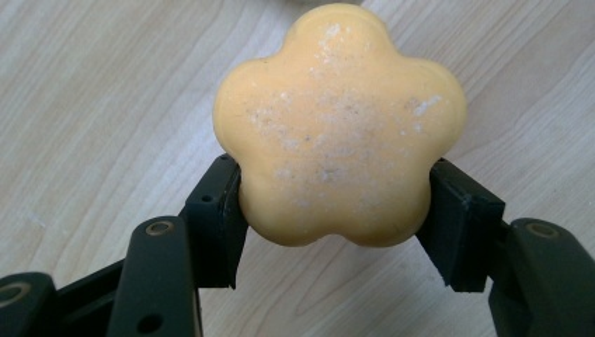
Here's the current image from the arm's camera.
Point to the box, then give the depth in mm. Not in the image.
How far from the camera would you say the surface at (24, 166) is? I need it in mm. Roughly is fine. 163 millimeters.
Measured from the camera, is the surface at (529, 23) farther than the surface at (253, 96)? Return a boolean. True
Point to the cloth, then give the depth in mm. Not visible.
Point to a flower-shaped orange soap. (340, 127)
